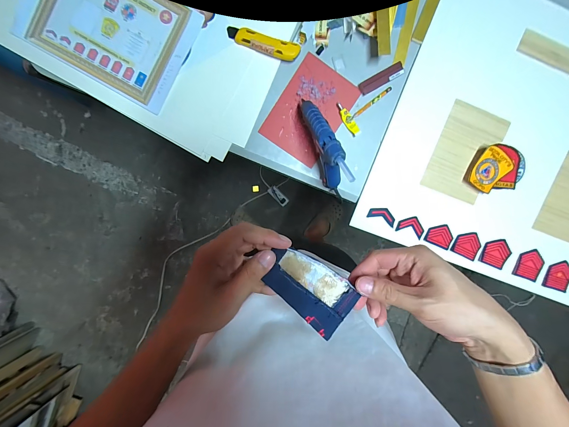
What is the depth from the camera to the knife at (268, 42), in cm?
53.8
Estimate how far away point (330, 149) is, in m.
0.491
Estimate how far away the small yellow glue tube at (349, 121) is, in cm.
57.5
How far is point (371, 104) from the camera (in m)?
0.572
